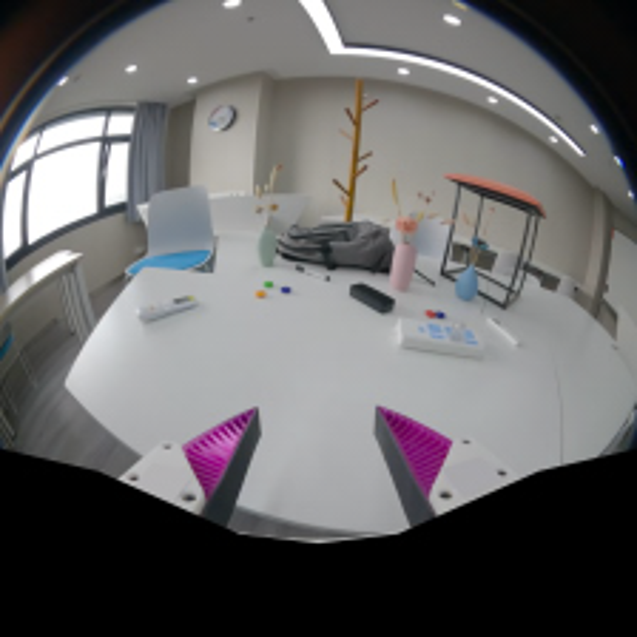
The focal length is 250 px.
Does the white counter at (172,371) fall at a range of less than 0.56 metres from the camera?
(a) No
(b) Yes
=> b
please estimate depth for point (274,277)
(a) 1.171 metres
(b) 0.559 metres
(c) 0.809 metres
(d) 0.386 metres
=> c
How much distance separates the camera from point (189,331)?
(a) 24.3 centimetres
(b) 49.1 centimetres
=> b
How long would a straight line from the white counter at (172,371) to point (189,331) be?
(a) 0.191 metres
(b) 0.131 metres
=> b
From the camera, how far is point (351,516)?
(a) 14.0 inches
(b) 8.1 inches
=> b
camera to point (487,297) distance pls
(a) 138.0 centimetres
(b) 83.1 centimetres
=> b
